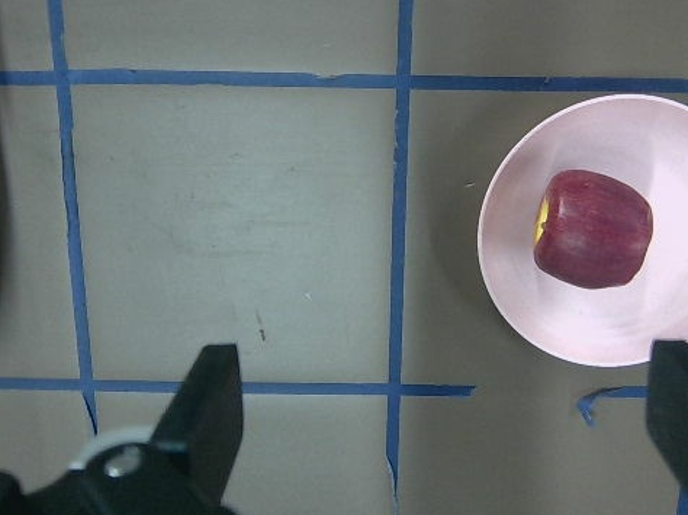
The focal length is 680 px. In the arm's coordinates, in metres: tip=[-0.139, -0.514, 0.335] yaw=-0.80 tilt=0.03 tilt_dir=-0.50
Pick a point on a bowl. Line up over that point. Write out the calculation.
Bowl: at (653, 144)
Going straight down, the gripper lands at: (408, 157)
Gap right in the image: about 0.173 m
Gap up in the image: about 0.007 m
Image right, in the arm's axes = (cos(yaw), sin(yaw)) = (cos(-0.80), sin(-0.80)) = (0.697, -0.717)
Image up, in the arm's axes = (-sin(yaw), cos(yaw)) = (0.717, 0.697)
Move = gap right * image right + gap up * image up = 0.173 * (0.697, -0.717) + 0.007 * (0.717, 0.697) = (0.126, -0.119) m
Goal = tip + move = (-0.139, -0.514) + (0.126, -0.119) = (-0.013, -0.633) m
Length of the move = sqrt(0.126^2 + (-0.119)^2) = 0.173 m
Lined up already (within 0.02 m)? 0.173 >= 0.02, so no
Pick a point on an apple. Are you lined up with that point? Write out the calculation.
Apple: at (592, 234)
Going straight down, the gripper lands at: (408, 157)
Gap right in the image: about 0.112 m
Gap up in the image: about -0.039 m
Image right, in the arm's axes = (cos(yaw), sin(yaw)) = (cos(-0.80), sin(-0.80)) = (0.697, -0.717)
Image up, in the arm's axes = (-sin(yaw), cos(yaw)) = (0.717, 0.697)
Move = gap right * image right + gap up * image up = 0.112 * (0.697, -0.717) + (-0.039) * (0.717, 0.697) = (0.050, -0.107) m
Goal = tip + move = (-0.139, -0.514) + (0.050, -0.107) = (-0.089, -0.621) m
Length of the move = sqrt(0.050^2 + (-0.107)^2) = 0.118 m
Lined up (within 0.02 m)? 0.118 >= 0.02, so no
